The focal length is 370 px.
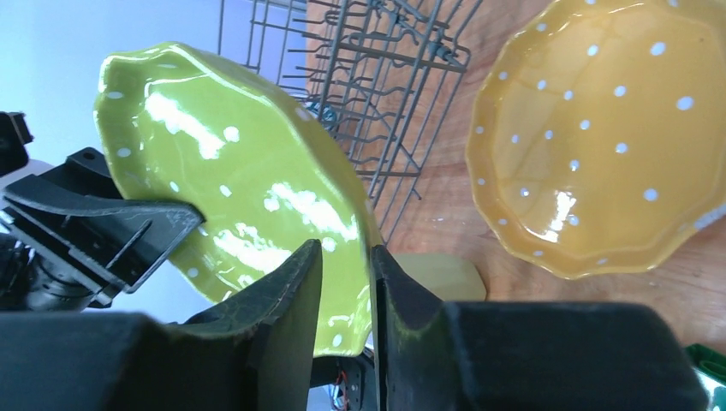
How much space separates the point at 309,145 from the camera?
0.138m

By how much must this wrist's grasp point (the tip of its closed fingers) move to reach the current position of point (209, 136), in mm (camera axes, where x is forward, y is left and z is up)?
(40, 72, 53)

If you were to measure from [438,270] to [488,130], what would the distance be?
133 millimetres

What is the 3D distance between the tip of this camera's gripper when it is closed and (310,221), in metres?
0.043

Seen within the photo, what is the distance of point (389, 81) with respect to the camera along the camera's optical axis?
51.8 cm

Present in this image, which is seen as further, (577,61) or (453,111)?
(453,111)

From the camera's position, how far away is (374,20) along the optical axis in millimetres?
558

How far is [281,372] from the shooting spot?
0.081 meters

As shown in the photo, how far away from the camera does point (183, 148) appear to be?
0.205m

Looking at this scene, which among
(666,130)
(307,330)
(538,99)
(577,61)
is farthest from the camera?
(538,99)

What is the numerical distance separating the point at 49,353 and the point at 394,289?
0.070 metres

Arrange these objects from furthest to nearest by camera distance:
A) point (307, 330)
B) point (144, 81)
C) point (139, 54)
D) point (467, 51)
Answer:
point (467, 51) → point (144, 81) → point (139, 54) → point (307, 330)

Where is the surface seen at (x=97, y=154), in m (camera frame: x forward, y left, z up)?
(0.276, 0.199, 0.037)

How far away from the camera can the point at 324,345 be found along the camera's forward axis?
0.218m

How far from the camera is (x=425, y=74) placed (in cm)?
37.2

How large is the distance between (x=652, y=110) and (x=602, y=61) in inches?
1.92

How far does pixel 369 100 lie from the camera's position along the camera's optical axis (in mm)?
558

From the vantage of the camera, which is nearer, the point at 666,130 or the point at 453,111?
the point at 666,130

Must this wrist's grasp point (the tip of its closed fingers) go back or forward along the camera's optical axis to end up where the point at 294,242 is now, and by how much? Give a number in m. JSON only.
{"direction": "forward", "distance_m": 0.055}

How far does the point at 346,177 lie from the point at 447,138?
285 mm

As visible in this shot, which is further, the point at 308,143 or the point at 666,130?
the point at 666,130

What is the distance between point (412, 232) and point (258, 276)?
0.258 m

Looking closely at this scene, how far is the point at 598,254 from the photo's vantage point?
0.242 m

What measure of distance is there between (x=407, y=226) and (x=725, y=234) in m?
0.309

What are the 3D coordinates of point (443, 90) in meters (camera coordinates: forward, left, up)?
(0.409, -0.095, 0.126)

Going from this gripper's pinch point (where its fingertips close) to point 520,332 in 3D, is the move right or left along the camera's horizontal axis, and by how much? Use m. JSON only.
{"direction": "right", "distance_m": 0.020}

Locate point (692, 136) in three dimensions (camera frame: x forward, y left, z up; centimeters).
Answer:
(19.9, -18.3, 3.7)
